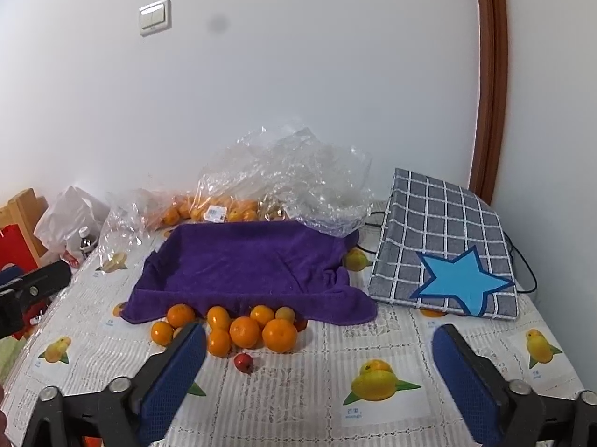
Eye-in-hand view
Would you mind estimating how wide the large orange at 279,335 is (centimetres)? About 4 cm.
Need depth of the small red fruit at 242,362 from the camera. Report lengths in centimetres. About 31 cm.
Could you figure out which of the large orange at 279,335 and the purple towel at 237,267 is farther away? The purple towel.
Need depth of the blue star at 460,278 from the camera. Report lengths in centimetres. About 42 cm.
